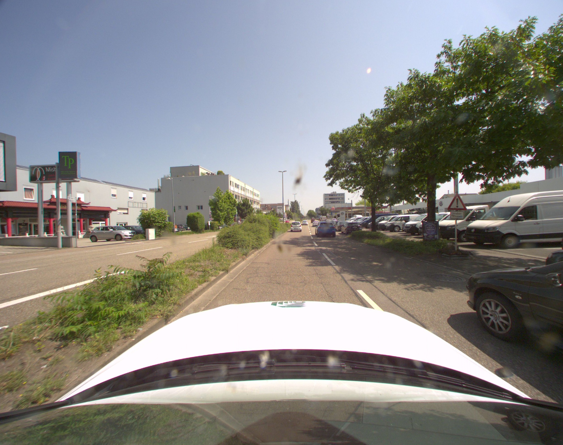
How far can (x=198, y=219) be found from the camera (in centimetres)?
2924

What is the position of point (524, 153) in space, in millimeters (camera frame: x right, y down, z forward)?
(7697, -2163, 6786)

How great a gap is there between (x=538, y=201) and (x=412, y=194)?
19.2 ft

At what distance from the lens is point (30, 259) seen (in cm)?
940

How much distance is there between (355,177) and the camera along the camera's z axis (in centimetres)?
1905

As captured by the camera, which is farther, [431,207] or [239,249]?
[431,207]

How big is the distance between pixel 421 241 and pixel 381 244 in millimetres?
2867

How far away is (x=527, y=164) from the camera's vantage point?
6.11 meters

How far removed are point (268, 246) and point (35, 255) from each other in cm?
1167

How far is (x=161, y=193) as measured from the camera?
6046 cm

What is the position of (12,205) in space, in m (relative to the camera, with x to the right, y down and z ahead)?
(-29.25, -1.68, 22.57)

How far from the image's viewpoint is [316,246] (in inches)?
541

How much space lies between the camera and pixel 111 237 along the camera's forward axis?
1960 centimetres

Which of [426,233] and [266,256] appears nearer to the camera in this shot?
[266,256]

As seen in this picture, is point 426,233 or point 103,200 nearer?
point 426,233

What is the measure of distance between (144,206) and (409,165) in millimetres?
50727

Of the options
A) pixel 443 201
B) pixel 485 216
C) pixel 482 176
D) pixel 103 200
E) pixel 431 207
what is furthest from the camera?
pixel 103 200

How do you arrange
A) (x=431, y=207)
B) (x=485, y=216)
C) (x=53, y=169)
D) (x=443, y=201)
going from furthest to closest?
(x=443, y=201) > (x=53, y=169) > (x=485, y=216) > (x=431, y=207)

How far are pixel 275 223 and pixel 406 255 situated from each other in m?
12.3

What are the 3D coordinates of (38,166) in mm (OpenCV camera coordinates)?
(-17209, -3792, 14712)

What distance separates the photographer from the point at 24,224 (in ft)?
86.3

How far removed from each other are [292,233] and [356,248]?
15.8 m

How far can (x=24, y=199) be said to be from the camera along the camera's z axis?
26.4 meters
